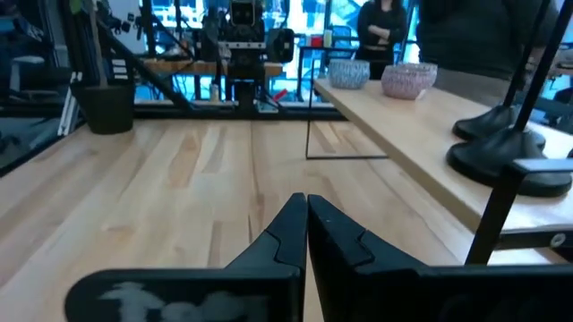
### From the camera, how far is point [22, 158] in inches? A rough figure will do.
19in

### Tell me which of point [391, 74] and point [106, 108] is more distant from the lens.
Point [106, 108]

### I need to know which of point [230, 243] and point [243, 133] is farther from the camera.
Point [243, 133]

